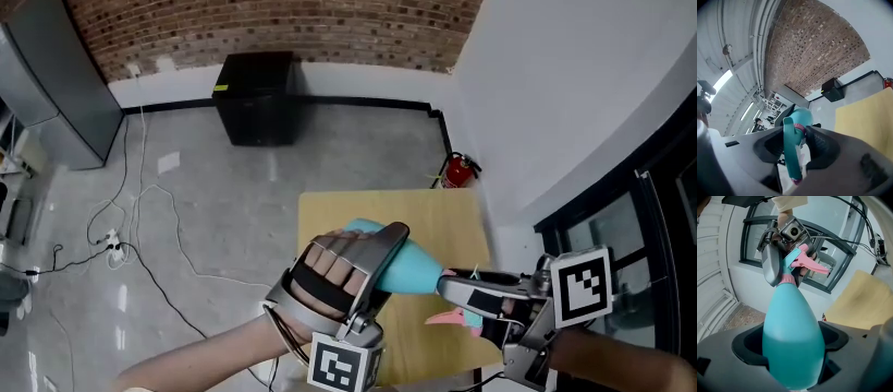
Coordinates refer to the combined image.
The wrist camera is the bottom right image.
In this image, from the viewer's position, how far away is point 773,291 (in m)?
0.985

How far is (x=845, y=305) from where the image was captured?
43.7 centimetres

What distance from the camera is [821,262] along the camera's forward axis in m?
1.483

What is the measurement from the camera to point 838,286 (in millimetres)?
1026

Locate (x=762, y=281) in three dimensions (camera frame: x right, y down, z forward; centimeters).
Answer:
(-54.4, -20.7, 89.7)

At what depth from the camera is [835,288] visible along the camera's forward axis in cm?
107.4

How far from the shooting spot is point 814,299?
0.971 m

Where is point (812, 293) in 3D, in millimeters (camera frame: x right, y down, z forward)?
(270, -15, 902)

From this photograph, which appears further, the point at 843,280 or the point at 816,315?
the point at 816,315

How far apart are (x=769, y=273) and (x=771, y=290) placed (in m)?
0.969

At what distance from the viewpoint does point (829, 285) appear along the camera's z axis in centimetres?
122.0

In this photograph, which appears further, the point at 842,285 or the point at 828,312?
the point at 842,285

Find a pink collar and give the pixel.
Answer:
[786, 278]

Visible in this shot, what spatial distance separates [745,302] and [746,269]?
3.657 ft

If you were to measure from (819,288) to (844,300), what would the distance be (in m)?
0.689

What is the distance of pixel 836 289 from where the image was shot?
1.044 meters

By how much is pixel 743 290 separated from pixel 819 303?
1.675m

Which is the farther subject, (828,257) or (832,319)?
(828,257)
